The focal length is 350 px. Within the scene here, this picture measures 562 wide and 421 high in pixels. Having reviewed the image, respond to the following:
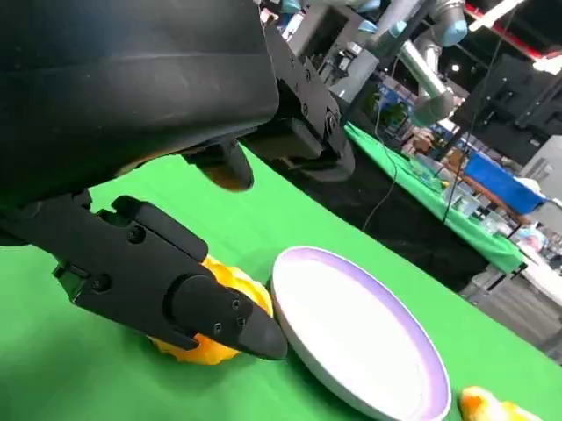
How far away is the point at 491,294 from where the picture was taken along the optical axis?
104.5 cm

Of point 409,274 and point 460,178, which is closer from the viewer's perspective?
point 409,274

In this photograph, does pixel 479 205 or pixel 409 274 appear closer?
pixel 409 274

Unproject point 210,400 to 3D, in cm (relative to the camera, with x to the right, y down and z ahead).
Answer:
(-4.3, 10.9, 19.8)

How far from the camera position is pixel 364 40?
1588 millimetres

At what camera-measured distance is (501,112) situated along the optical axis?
7.414 ft

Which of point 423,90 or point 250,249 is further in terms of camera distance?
point 423,90

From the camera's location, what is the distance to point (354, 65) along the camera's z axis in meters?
1.610

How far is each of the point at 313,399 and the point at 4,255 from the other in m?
0.216

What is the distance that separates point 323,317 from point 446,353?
0.203m

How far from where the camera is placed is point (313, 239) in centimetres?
47.8

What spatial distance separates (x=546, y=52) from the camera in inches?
204.24

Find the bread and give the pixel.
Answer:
(211, 346)

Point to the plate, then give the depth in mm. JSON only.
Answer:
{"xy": [360, 338], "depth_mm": 333}

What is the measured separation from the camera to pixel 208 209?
0.380 m

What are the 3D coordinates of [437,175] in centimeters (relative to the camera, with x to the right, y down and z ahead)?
(63.3, -15.1, 143.7)

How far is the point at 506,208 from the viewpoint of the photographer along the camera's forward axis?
3.536ft

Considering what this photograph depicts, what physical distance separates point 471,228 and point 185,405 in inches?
39.87

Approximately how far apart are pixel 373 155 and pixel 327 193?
18.1 centimetres
